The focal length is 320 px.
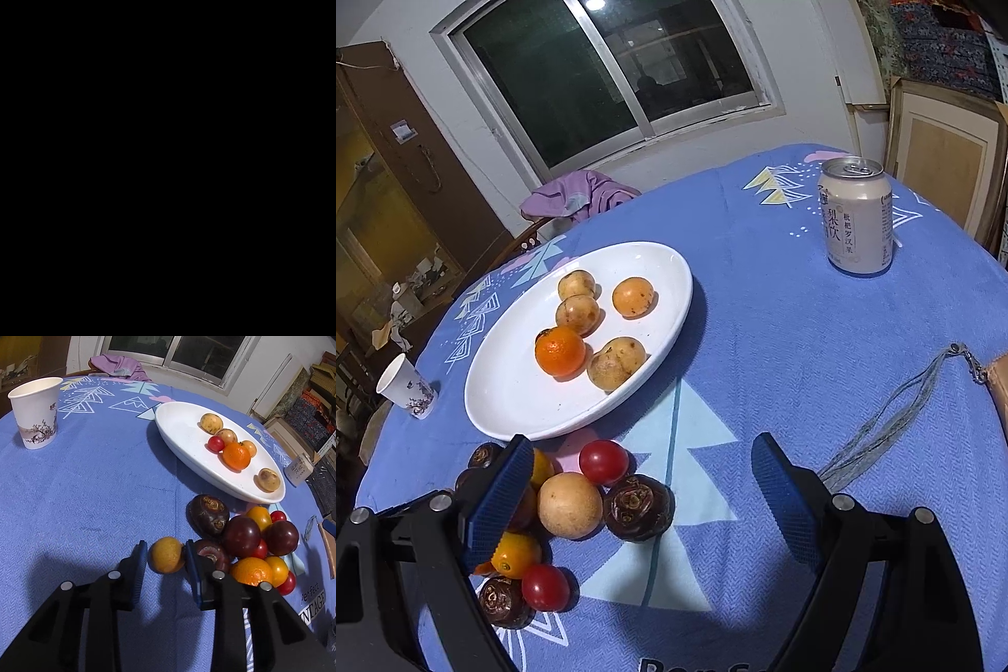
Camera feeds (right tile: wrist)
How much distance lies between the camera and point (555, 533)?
0.530 ft

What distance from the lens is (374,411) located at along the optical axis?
4.303 ft

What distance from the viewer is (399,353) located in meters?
1.152

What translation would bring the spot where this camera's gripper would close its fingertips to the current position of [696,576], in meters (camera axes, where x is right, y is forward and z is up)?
(0.026, 0.008, -0.084)

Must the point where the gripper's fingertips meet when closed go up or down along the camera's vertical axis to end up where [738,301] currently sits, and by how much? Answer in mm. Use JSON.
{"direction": "up", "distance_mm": 74}

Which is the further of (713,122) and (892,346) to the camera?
(713,122)

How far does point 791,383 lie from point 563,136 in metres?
1.533

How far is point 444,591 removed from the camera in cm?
3.4

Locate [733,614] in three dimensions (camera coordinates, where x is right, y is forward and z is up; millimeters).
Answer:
(35, 112, -139)

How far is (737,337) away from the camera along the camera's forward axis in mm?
248

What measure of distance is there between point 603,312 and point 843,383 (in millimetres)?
239

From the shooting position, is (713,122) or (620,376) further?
(713,122)

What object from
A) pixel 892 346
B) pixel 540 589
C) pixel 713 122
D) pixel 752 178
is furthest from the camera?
pixel 713 122

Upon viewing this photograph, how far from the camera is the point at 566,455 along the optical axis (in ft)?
0.740

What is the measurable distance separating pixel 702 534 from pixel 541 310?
0.320m

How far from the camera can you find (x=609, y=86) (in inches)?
41.70

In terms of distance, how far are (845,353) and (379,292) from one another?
222.3 cm

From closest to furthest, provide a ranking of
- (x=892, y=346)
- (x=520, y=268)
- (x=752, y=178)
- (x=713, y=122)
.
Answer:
(x=892, y=346) < (x=752, y=178) < (x=520, y=268) < (x=713, y=122)

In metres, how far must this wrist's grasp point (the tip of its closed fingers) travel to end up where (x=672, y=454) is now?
0.079

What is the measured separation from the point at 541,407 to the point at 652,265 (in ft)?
0.602

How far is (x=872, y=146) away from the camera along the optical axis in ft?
3.354

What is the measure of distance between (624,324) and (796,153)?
428 mm

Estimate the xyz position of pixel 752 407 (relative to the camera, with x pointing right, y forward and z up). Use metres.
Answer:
(0.053, 0.200, -0.046)

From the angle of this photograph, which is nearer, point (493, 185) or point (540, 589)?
point (540, 589)

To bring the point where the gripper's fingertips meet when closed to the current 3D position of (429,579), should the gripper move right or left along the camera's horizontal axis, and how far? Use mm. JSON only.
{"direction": "left", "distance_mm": 38}

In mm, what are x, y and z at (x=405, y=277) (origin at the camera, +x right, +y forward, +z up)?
(-1517, 1335, 368)

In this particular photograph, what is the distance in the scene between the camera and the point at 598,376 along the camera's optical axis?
0.713 feet
